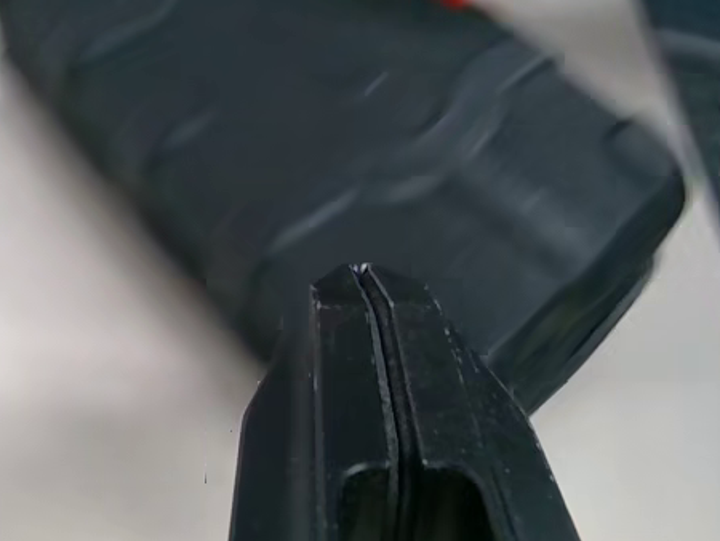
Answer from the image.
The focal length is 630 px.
Q: Range to the surface at 479,394?
A: Roughly 66 mm
Q: Guess how far the surface at 440,101 is from the lens.
A: Roughly 178 mm
Q: From where the camera stands, is the surface at 396,525 or the surface at 194,13 closer?
A: The surface at 396,525
Q: If I'm looking through this camera, how far away is the surface at 300,231?
A: Roughly 149 mm
Q: How far is the surface at 23,76 from where the picture was taken?
A: Roughly 186 mm
Q: What's the spatial distance between the surface at 300,231 and the surface at 396,525?
A: Roughly 96 mm
